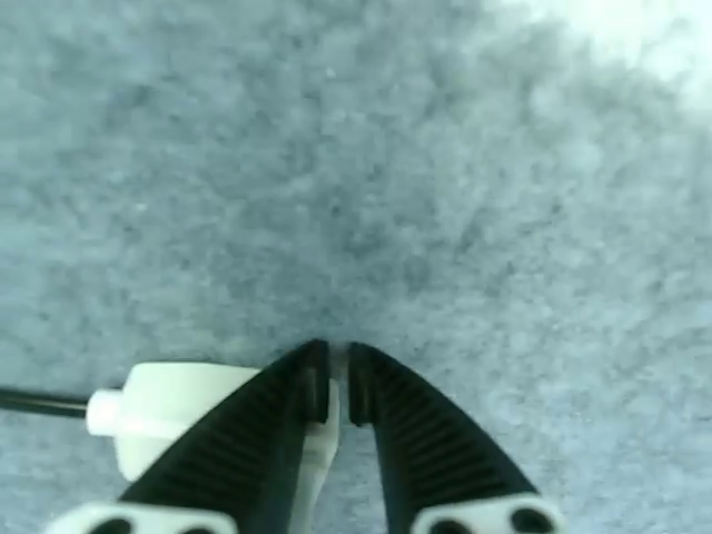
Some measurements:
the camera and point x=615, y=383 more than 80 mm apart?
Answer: Yes
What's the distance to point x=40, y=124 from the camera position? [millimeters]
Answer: 75
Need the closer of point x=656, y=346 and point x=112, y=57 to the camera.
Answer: point x=112, y=57
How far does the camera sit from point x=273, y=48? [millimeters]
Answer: 70
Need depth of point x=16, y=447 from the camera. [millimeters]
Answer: 136
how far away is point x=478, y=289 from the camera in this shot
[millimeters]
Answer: 105
